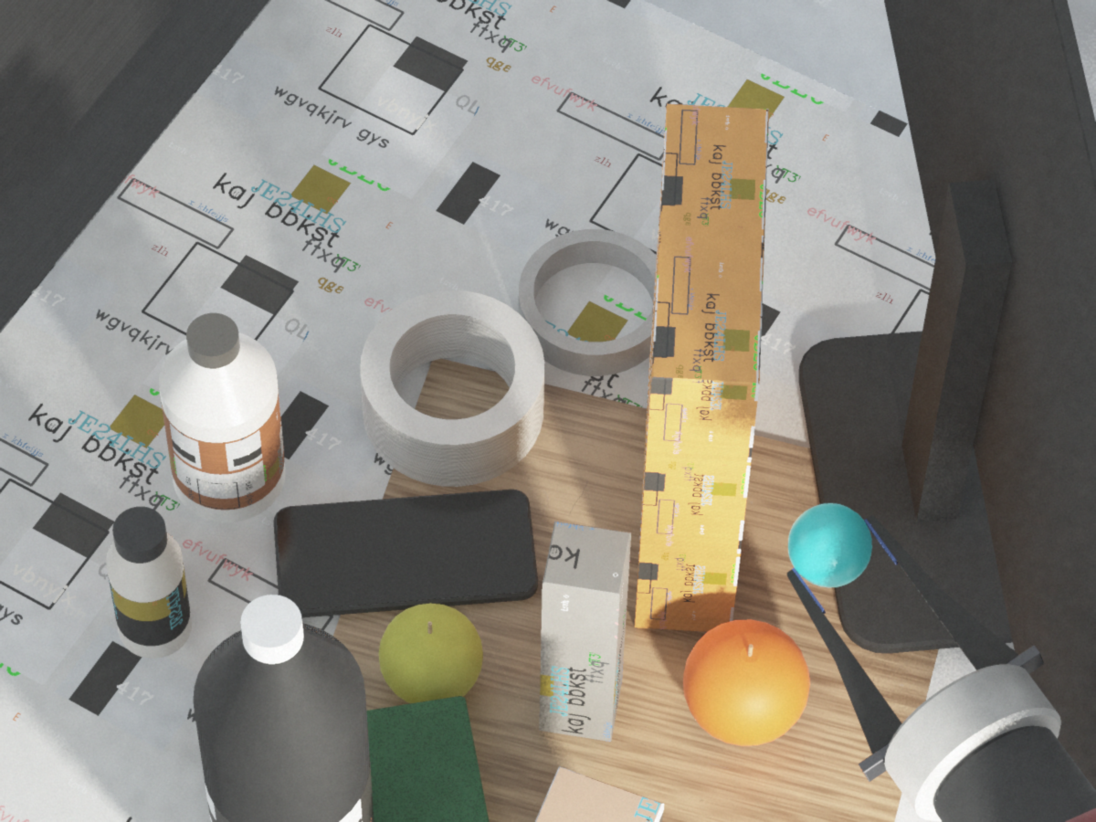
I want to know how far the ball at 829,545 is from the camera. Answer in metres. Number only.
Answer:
1.81
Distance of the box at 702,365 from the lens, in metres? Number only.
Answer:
1.91
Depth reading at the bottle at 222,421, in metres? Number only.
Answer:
2.08
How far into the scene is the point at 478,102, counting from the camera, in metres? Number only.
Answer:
2.34
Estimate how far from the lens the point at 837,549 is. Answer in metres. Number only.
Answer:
1.81
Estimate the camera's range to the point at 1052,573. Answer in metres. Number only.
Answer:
1.90
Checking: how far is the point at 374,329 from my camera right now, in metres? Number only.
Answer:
2.18
